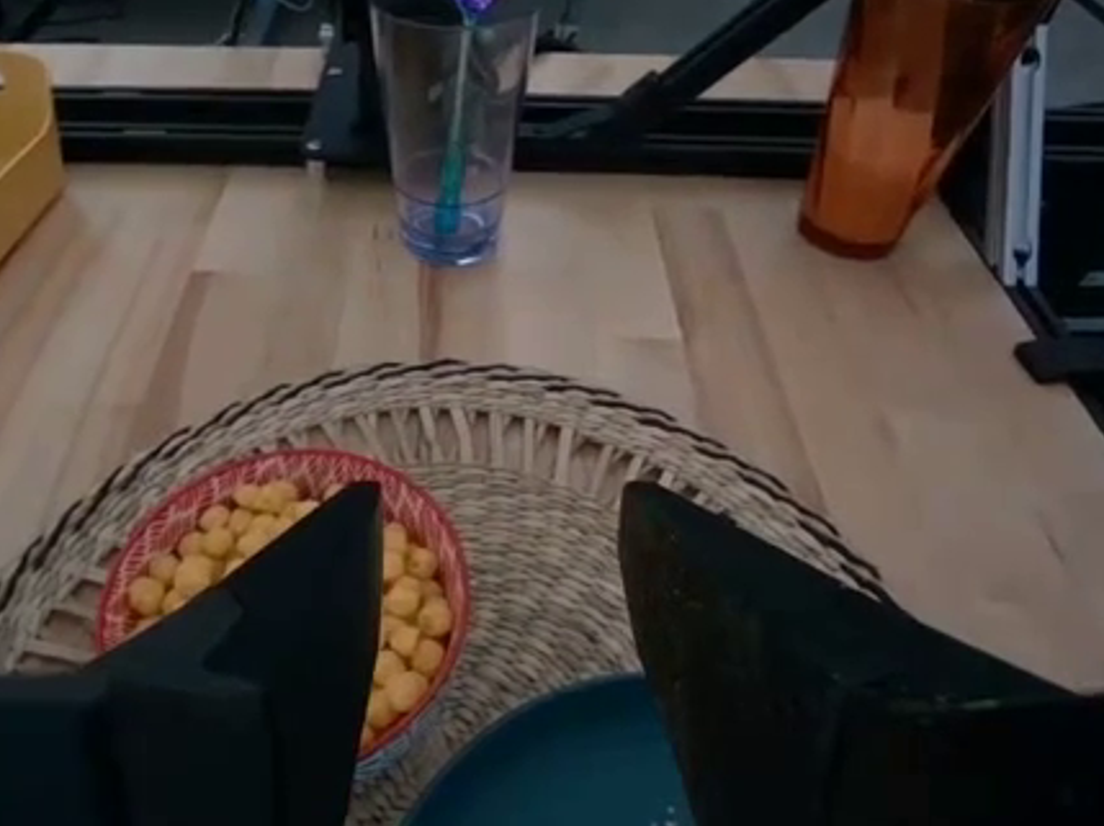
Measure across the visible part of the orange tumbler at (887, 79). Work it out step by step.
Physical span ≈ 7.8 cm
Edges: (842, 51), (968, 130)
Span in pixels = √((968 − 842)² + (130 − 51)²) = 149 px
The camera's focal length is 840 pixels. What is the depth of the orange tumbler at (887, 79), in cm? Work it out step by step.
Depth = focal length × physical span ÷ span in pixels = 840 × 7.8 ÷ 149 = 44.0 cm
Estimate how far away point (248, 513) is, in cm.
29.7
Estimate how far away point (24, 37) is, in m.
2.560
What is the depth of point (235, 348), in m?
0.437
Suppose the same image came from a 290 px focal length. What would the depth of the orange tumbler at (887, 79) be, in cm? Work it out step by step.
Depth = focal length × physical span ÷ span in pixels = 290 × 7.8 ÷ 149 = 15.2 cm
